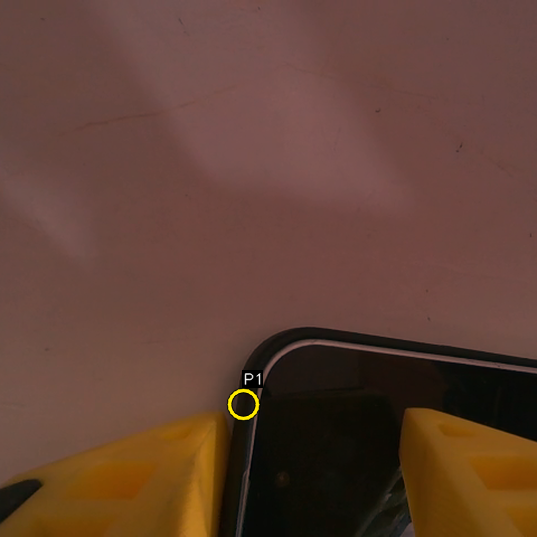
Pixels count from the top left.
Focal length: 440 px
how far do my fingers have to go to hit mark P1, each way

left by 1.5 cm; up by 0.5 cm; forward by 0.2 cm

